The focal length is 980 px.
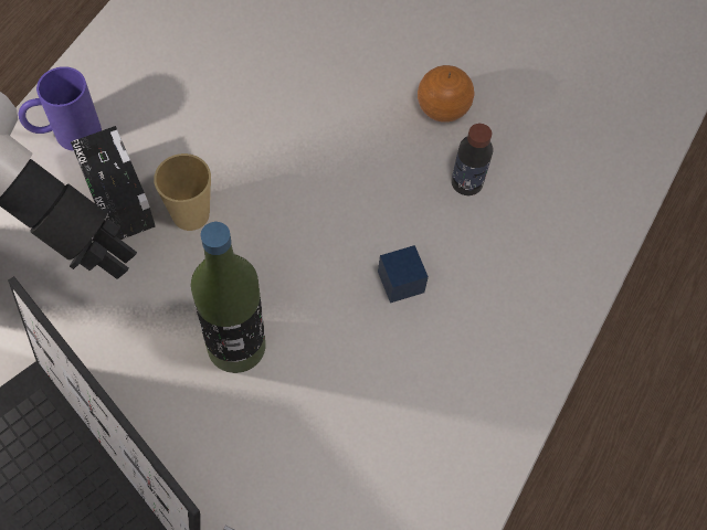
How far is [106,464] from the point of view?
1169mm

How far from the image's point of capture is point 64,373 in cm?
109.5

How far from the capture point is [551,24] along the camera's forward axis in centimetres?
151.3

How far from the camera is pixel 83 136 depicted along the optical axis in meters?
1.357

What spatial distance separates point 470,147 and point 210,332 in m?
0.422

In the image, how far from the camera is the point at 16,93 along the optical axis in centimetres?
243.1

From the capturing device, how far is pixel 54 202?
1032 millimetres

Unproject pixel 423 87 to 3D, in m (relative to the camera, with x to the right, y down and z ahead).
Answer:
(0.098, -0.249, 1.380)

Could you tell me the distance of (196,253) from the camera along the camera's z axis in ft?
4.315

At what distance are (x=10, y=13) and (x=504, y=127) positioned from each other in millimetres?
1652

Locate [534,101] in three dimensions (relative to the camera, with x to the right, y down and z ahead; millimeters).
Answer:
(265, -241, 1447)

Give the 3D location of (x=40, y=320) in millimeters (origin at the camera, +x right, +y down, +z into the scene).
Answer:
(-335, 60, 1033)

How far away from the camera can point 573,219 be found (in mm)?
1360

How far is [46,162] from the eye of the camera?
4.498 ft

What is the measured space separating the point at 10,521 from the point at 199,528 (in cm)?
28.3

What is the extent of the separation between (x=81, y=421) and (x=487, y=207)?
2.010ft
